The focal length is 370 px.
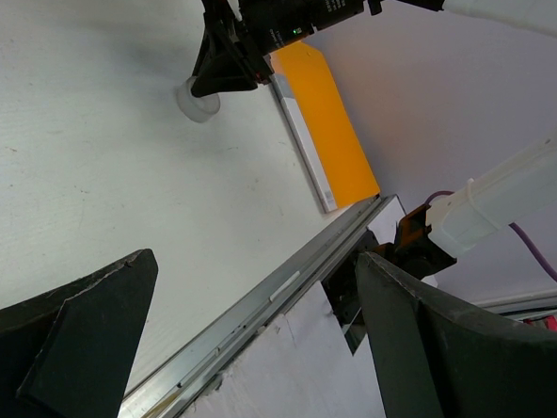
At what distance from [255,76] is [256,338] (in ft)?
0.895

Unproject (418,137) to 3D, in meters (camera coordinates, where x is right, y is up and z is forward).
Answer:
(0.280, 0.142, 0.750)

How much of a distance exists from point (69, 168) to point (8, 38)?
0.116 metres

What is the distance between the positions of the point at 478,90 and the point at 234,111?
18.39 inches

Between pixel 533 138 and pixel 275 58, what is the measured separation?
47.5 cm

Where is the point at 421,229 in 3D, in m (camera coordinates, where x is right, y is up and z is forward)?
(0.182, -0.026, 0.477)

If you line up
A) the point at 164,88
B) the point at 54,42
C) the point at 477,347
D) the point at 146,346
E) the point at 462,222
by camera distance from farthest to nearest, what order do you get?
the point at 462,222 > the point at 164,88 > the point at 54,42 > the point at 146,346 > the point at 477,347

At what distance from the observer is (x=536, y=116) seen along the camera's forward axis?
64.9cm

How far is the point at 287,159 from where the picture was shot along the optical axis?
542 mm

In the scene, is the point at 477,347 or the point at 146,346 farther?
the point at 146,346

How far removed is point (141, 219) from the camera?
329mm

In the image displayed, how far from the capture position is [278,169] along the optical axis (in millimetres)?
516

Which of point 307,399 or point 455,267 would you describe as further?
point 455,267

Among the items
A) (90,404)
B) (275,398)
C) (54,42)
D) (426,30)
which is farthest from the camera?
(426,30)

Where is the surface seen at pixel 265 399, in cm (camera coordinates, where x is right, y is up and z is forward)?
(-1.3, -19.0, 36.1)

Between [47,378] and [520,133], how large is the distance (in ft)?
2.560

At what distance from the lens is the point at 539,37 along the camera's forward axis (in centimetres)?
61.2

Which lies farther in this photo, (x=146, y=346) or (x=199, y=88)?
(x=199, y=88)

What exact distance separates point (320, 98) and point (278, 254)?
34.9 centimetres

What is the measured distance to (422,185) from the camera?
77.8cm

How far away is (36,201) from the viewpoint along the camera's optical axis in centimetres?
26.7

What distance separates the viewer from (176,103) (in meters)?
0.411

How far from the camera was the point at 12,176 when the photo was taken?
0.261 m
